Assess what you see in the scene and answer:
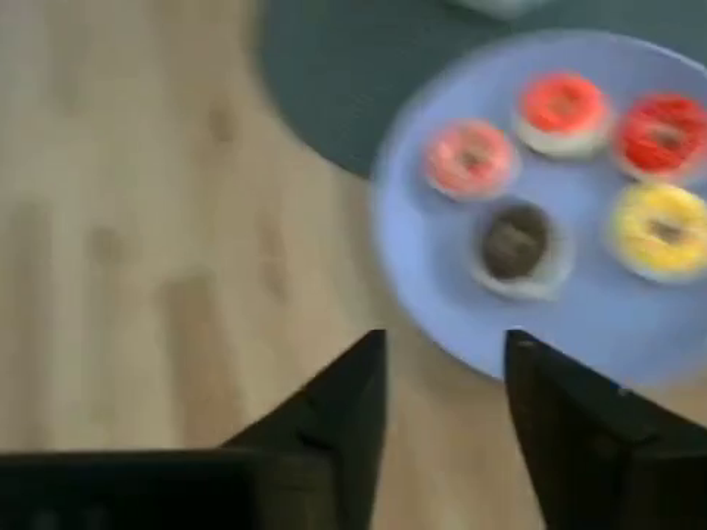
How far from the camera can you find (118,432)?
0.306 metres

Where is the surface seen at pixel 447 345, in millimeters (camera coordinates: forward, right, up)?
(240, 48, -41)

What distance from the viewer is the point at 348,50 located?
0.343 meters

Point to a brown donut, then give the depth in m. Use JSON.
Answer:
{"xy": [519, 242], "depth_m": 0.248}

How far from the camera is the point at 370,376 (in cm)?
8.0

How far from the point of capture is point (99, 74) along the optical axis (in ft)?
1.386

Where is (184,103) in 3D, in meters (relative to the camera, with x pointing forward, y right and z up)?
(0.378, -0.127, 0.123)

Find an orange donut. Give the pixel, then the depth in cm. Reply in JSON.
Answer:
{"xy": [561, 108], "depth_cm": 24.7}

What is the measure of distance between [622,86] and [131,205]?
331mm

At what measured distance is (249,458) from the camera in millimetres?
36

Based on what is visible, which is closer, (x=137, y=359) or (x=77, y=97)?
(x=137, y=359)

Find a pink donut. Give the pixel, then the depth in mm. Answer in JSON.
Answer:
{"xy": [470, 156], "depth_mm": 262}

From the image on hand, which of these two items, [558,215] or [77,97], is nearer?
[558,215]

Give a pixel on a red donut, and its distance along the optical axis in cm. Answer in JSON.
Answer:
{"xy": [663, 133], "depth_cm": 22.7}

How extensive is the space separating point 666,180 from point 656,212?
0.021 meters

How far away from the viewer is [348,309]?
0.926ft

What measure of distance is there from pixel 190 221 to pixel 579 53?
0.871 feet

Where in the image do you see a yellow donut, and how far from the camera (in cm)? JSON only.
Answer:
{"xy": [666, 228], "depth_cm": 21.4}

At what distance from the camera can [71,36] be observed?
45.3 centimetres

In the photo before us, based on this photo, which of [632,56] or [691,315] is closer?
[691,315]

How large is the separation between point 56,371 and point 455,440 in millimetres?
267

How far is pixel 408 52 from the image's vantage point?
325 mm
